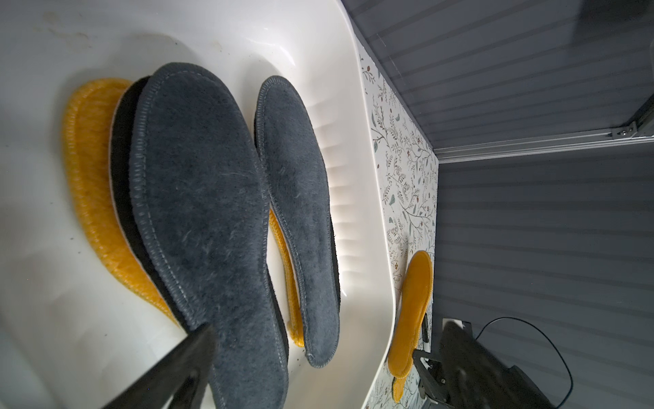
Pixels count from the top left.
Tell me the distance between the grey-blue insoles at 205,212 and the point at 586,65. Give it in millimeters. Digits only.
643
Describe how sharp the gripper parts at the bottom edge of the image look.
They look dark and blurry.
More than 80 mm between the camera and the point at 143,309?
yes
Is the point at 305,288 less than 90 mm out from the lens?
no
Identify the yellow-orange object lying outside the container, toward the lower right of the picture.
It appears to be an insole.
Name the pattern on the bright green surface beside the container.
The surface is white, with a leafy plant pattern.
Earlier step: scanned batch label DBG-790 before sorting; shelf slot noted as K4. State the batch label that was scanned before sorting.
The batch label scanned was DBG-790.
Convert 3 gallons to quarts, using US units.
12 quarts
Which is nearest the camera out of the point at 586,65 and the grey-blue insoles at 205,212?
grey-blue insoles at 205,212
